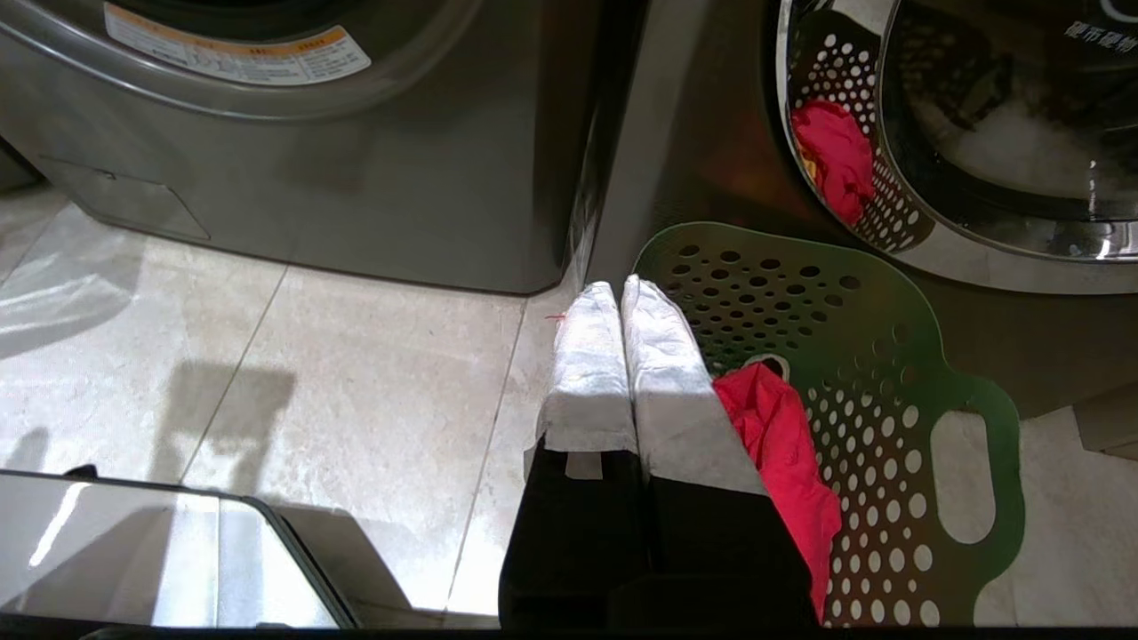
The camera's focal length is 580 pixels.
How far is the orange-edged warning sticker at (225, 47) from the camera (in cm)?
54.0
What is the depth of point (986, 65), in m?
0.365
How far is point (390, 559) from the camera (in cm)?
64.3
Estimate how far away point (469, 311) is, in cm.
79.1
